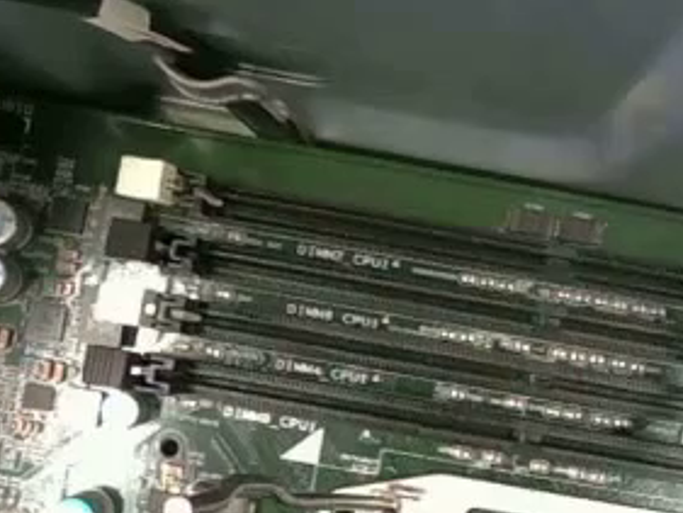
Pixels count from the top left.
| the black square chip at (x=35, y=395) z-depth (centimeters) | 16.7 |
